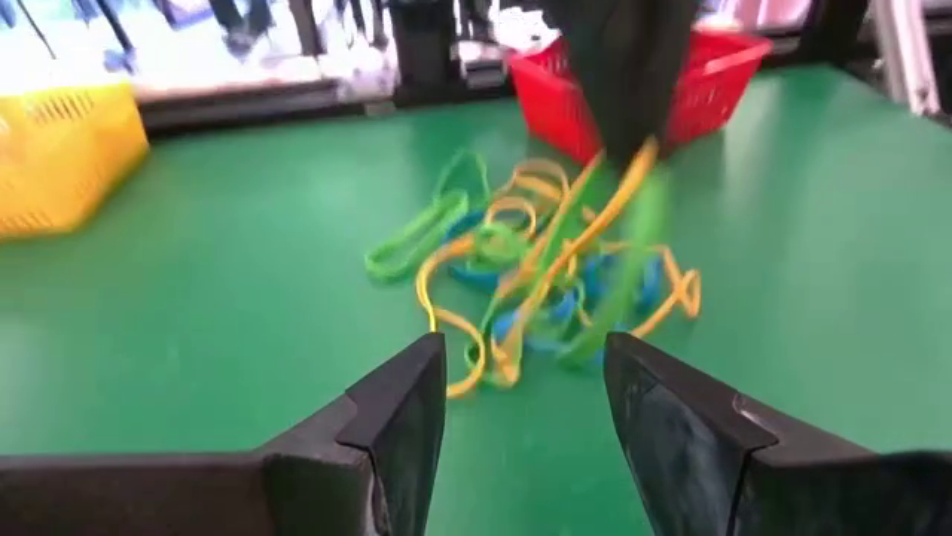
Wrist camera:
### Which side edge of the image, left or right, would the yellow basket @ (75, 143) reach first if pushed sideways along the shortest route out?
left

### To turn away from the yellow basket @ (75, 143), should the wrist camera pan left or right?
right

